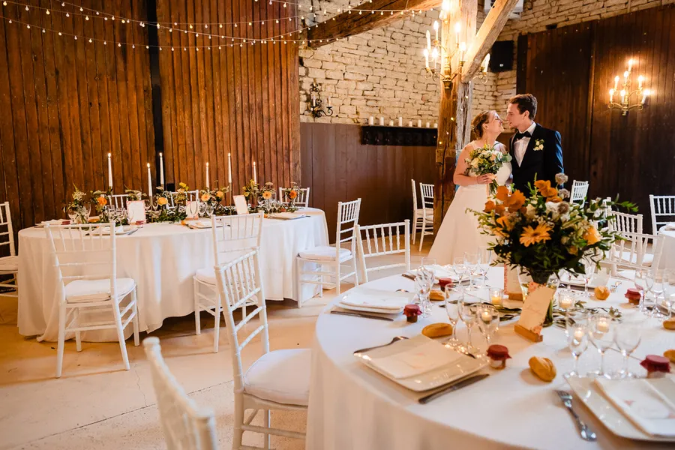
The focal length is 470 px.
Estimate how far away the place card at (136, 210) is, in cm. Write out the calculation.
Edges: (136, 200), (136, 224)
Physical size ~ 20.1 cm
Size in pixels = 224 - 200 = 24 px
Distance from the camera = focal length * physical size / size in pixels = 470 * 20.1 / 24 = 393.6 cm
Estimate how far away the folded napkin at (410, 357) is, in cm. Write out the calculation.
Edges: (369, 362), (460, 354)
Physical size ~ 25.8 cm
Size in pixels = sqrt((460 - 369)**2 + (362 - 354)**2) = 91 px
Distance from the camera = focal length * physical size / size in pixels = 470 * 25.8 / 91 = 133.3 cm
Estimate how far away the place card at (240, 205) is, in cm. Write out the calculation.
Edges: (238, 194), (242, 214)
Physical size ~ 18.8 cm
Size in pixels = sqrt((242 - 238)**2 + (214 - 194)**2) = 20 px
Distance from the camera = focal length * physical size / size in pixels = 470 * 18.8 / 20 = 441.8 cm
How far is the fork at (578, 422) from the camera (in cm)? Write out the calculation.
Edges: (560, 390), (591, 441)
Physical size ~ 13.4 cm
Size in pixels = sqrt((591 - 560)**2 + (441 - 390)**2) = 60 px
Distance from the camera = focal length * physical size / size in pixels = 470 * 13.4 / 60 = 105.0 cm
